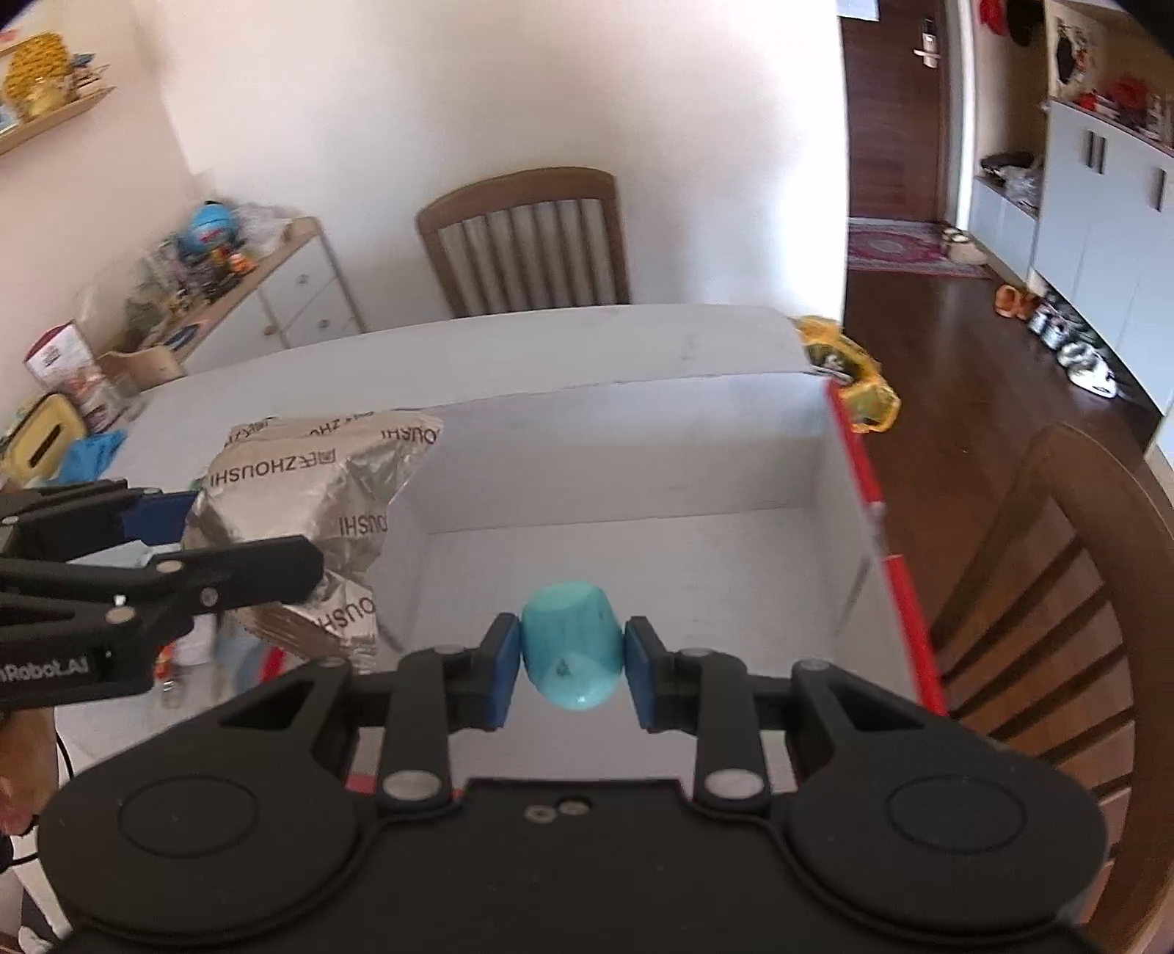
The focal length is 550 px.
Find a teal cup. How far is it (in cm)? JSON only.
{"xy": [571, 657], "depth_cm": 13.5}
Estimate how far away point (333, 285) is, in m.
1.275
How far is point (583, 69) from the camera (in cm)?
87.2
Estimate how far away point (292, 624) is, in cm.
15.6
